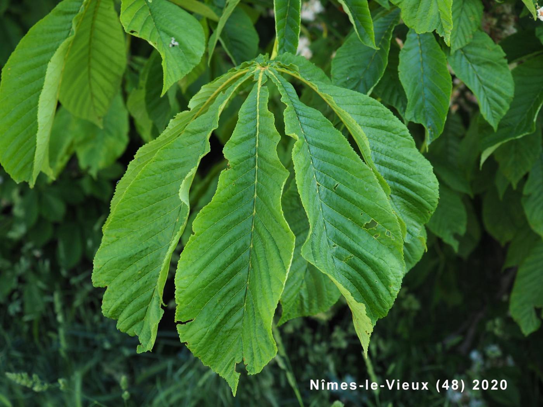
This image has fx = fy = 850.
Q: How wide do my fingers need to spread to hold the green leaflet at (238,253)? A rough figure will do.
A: ~6 centimeters
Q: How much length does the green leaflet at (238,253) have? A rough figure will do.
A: ~19 centimeters
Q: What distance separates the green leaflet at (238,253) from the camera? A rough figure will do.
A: ~50 centimeters
